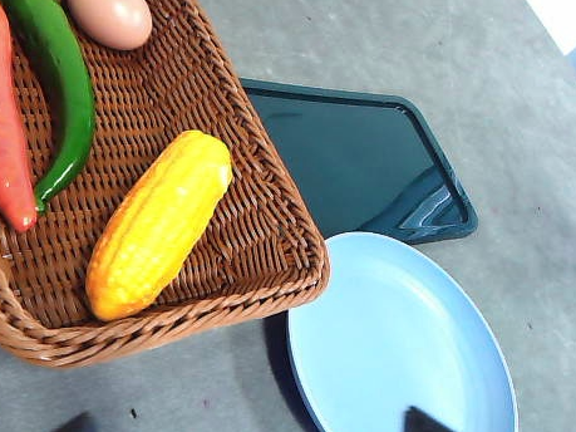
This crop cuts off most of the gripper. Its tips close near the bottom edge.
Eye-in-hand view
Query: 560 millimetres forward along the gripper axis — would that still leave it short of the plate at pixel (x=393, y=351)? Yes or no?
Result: no
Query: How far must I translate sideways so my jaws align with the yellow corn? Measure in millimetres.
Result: 50 millimetres left
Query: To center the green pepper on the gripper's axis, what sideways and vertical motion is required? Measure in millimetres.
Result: 115 millimetres left; 75 millimetres up
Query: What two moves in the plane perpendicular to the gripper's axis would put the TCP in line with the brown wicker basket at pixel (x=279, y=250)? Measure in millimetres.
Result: 16 millimetres right; 30 millimetres down
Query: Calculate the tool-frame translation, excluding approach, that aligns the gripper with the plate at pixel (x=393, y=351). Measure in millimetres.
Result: 105 millimetres right; 122 millimetres down
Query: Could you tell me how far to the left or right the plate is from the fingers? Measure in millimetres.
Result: 105 millimetres right
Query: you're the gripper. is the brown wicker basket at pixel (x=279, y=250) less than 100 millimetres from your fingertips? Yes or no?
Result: no
